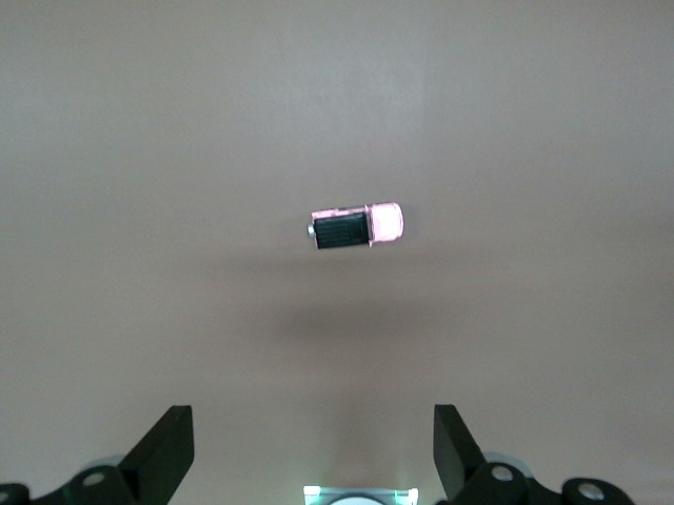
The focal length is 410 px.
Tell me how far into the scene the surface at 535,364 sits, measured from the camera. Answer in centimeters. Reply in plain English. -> From the lens, the surface at 535,364 is about 63.3 cm away.
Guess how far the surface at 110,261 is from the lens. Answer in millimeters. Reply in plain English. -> Along the camera's viewing axis, the surface at 110,261 is 618 mm out.
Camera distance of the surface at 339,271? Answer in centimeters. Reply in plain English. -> The distance from the camera to the surface at 339,271 is 61.1 cm.
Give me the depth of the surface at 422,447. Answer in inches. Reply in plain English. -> Seen from the camera, the surface at 422,447 lies at a depth of 26.6 in.
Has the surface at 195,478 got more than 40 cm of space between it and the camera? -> yes
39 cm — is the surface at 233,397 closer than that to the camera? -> no
